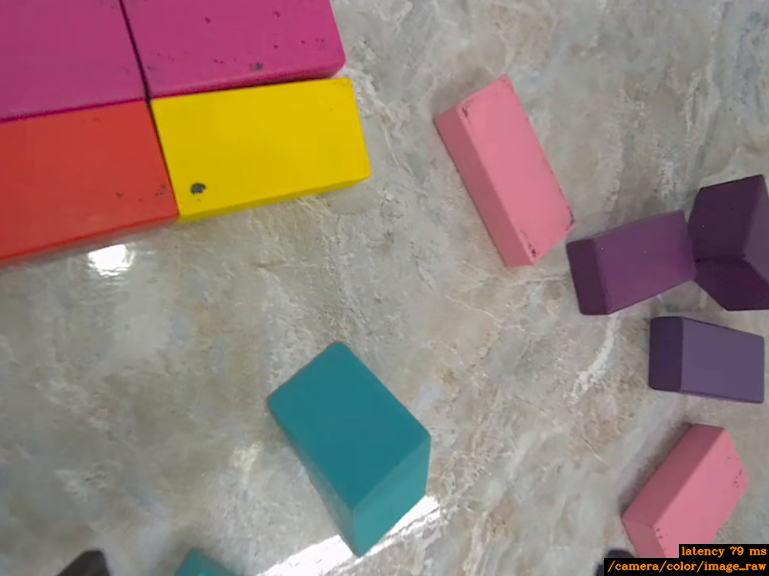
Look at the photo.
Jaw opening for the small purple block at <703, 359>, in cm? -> About 3.0 centimetres
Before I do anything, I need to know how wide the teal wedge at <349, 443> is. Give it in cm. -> About 3.2 centimetres
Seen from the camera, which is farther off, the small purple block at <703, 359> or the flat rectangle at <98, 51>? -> The small purple block
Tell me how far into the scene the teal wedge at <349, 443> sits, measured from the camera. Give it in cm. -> About 15.2 centimetres
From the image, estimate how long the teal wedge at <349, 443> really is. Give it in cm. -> About 5.0 centimetres
